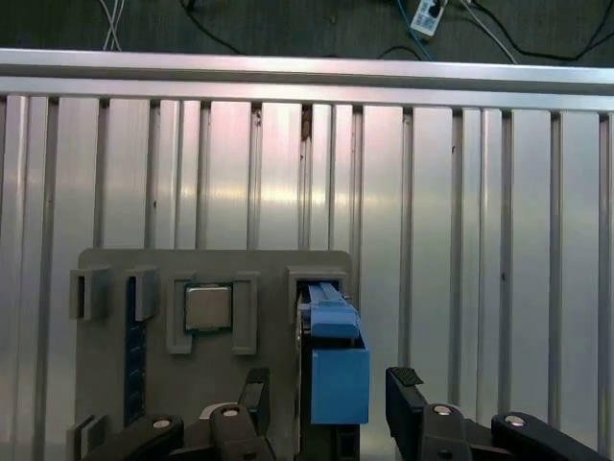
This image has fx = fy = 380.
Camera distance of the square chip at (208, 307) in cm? 27.6
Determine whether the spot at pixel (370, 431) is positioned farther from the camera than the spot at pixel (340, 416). Yes
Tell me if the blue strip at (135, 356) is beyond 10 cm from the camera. Yes
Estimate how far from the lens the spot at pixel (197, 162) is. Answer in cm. 29.7
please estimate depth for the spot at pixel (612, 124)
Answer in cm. 30.3
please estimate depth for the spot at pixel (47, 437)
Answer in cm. 28.8
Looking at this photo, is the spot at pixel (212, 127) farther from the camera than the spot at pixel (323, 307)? Yes
